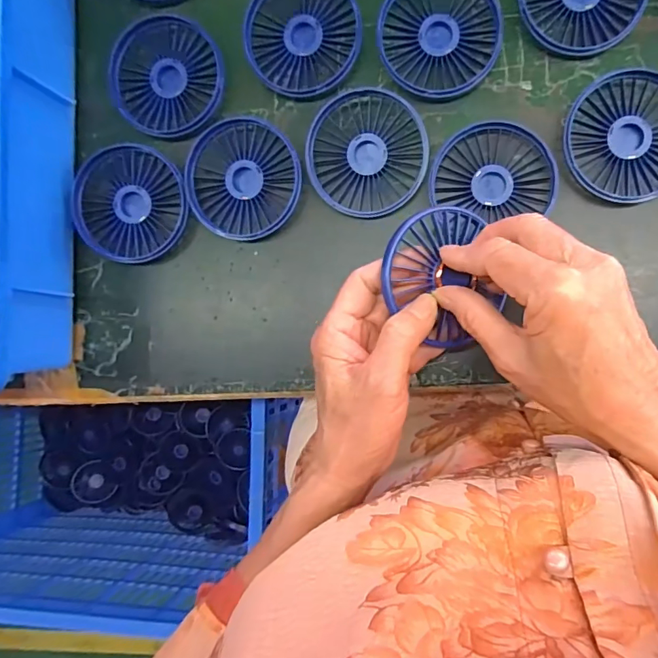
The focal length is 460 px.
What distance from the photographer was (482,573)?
19.3 centimetres

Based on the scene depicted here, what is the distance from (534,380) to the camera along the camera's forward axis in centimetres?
22.3

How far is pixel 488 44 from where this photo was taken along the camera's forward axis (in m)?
0.320

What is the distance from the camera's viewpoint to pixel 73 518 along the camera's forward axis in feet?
3.479

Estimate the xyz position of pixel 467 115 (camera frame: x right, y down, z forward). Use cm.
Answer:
(10.6, -15.9, 32.9)

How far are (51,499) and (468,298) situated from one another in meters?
1.160

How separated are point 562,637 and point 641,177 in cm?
28.6

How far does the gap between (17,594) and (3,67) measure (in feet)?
2.565

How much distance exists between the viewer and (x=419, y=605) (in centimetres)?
18.5

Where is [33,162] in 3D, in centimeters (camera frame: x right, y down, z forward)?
(-19.9, -11.6, 35.5)

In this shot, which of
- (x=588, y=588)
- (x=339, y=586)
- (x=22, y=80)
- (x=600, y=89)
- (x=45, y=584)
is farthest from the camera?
(x=45, y=584)

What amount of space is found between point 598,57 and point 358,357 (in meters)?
0.277

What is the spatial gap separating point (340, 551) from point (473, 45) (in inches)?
13.48

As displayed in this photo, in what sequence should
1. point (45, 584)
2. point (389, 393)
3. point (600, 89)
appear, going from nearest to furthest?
1. point (389, 393)
2. point (600, 89)
3. point (45, 584)

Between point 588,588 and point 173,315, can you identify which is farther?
point 173,315

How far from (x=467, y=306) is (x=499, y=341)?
28 millimetres

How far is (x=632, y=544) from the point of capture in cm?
17.4

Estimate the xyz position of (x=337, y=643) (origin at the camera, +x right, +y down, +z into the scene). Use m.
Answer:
(0.006, 0.121, 0.179)

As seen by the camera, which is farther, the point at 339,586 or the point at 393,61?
the point at 393,61

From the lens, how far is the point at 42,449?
111.3 cm

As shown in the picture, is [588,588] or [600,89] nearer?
[588,588]

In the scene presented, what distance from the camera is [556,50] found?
1.008 feet

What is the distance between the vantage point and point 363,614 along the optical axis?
0.188 meters
